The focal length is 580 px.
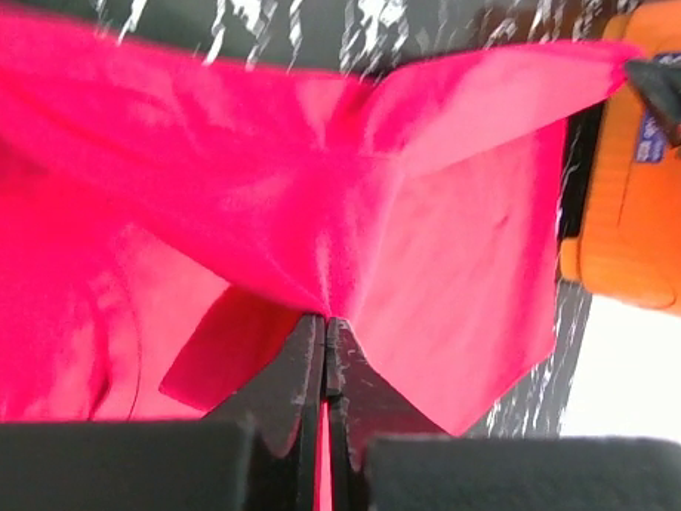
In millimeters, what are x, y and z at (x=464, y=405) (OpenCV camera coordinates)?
(120, 146, 563)

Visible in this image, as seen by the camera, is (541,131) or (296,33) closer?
(296,33)

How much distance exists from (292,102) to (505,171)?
0.292 meters

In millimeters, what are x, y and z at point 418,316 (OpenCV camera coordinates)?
(63, 49, 471)

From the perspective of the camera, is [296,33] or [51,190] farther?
[296,33]

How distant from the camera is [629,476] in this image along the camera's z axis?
0.032 m

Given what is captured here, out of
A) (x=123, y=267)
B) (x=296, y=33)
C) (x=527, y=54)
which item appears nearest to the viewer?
(x=123, y=267)

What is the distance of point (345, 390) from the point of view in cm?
9.2

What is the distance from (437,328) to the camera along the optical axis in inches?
19.58

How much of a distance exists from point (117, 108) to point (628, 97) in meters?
0.585

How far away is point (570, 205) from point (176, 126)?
549 mm

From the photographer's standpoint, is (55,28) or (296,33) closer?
(55,28)

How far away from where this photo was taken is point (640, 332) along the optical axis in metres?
0.842

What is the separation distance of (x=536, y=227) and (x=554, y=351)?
0.208 meters

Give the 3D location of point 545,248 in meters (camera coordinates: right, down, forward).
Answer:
(0.229, -0.008, 0.646)

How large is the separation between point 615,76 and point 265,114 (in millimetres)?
374

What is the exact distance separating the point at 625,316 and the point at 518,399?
0.937 ft

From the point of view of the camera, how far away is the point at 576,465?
0.033 meters

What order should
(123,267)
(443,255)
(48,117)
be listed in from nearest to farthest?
(48,117)
(123,267)
(443,255)

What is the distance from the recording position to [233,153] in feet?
0.897

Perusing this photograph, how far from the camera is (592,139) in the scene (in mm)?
702

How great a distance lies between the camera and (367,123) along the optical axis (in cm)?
34.6

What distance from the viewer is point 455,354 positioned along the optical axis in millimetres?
530
